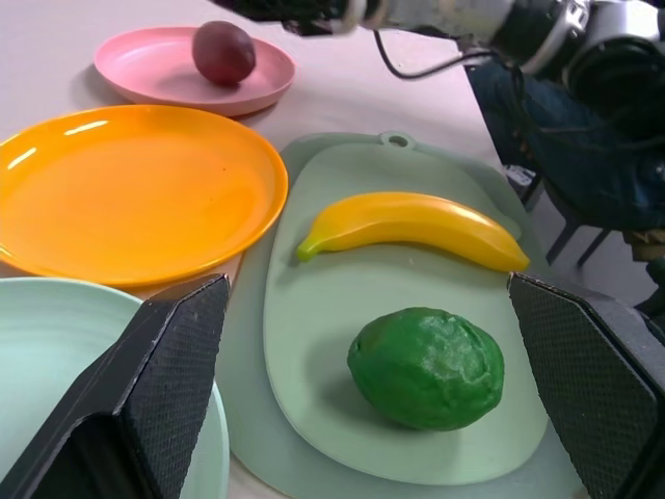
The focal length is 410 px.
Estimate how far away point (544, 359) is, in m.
0.085
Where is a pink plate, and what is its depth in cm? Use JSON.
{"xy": [147, 64], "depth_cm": 42.5}
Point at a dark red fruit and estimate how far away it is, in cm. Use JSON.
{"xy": [222, 49], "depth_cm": 39.1}
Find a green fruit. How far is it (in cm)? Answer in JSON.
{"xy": [428, 368], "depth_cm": 16.6}
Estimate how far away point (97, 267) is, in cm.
22.9
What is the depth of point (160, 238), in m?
0.256
